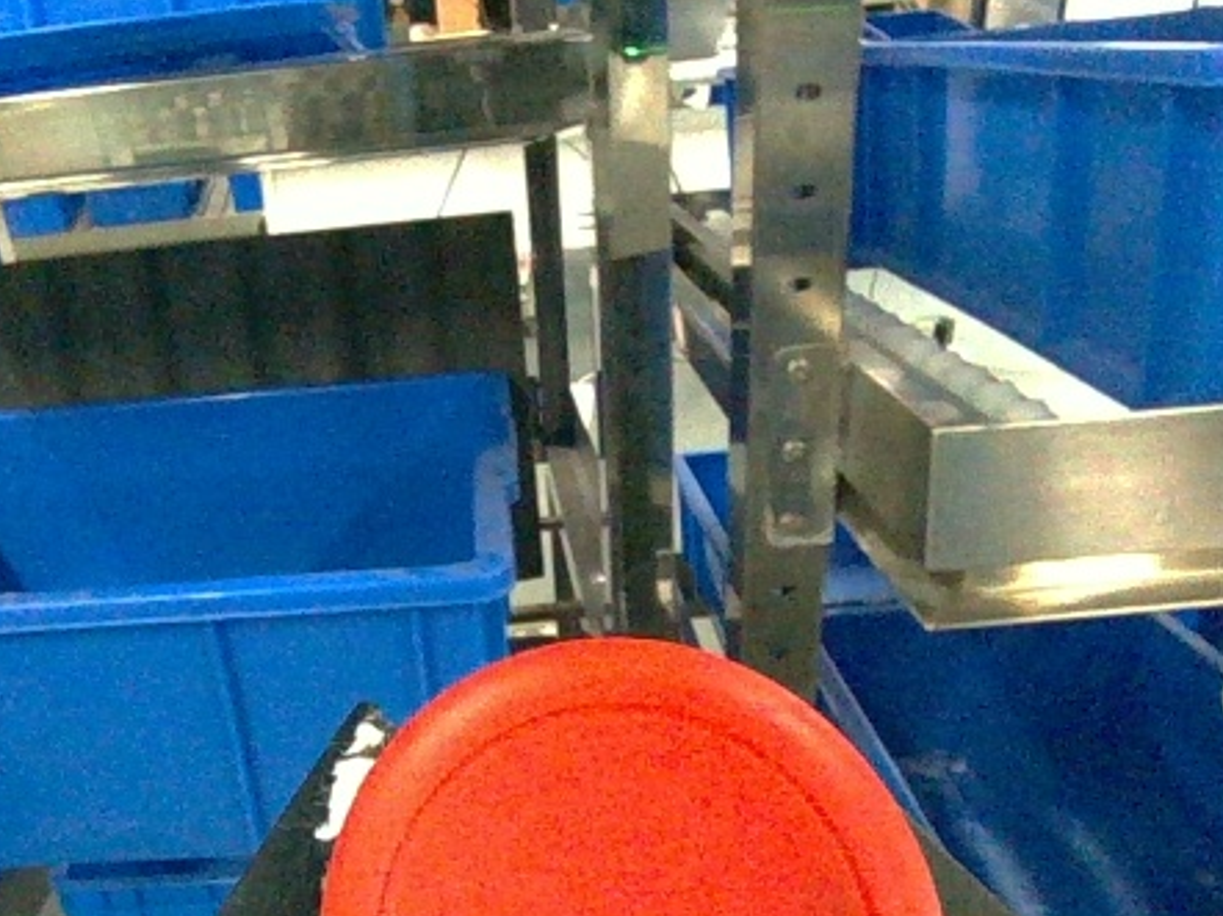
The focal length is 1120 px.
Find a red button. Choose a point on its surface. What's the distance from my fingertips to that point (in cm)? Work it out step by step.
Where the fingertips would meet: at (566, 749), depth: about 10.0 cm
Red button: at (632, 906), depth: about 6.9 cm
Forward = object depth - fingertip depth = 6.9 - 10.0 = -3.1 cm
Right of the fingertips: about 0.1 cm
Down from the fingertips: about 0.3 cm
Straight-line distance = sqrt(forward^2 + right^2 + down^2) = sqrt((-3.1)^2 + 0.1^2 + 0.3^2) = 3.1 cm
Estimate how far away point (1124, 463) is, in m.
0.502
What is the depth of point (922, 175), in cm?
78.6
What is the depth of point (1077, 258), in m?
0.583
